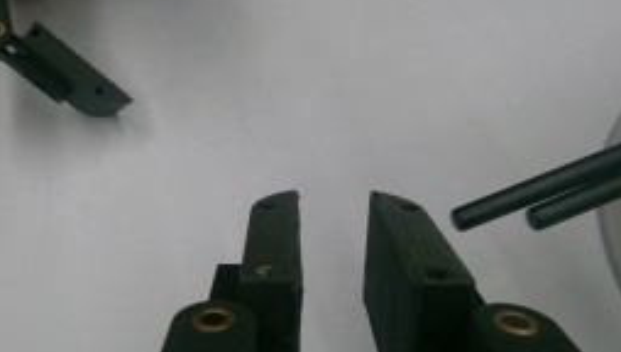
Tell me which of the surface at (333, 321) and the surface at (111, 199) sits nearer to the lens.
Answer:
The surface at (333, 321)
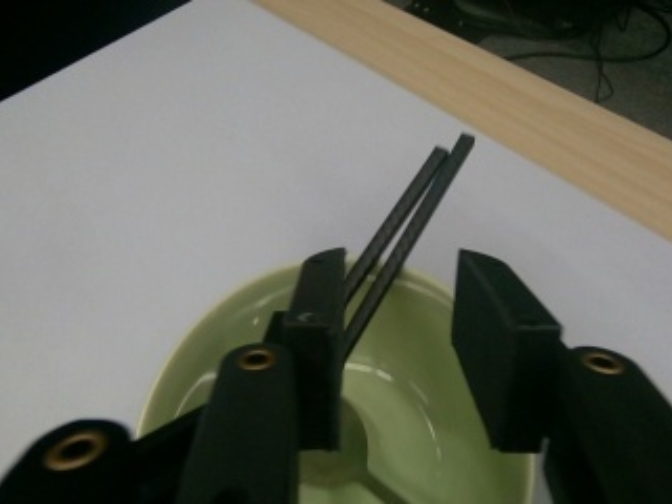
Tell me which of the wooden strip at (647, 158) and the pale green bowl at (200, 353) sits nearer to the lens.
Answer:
The pale green bowl
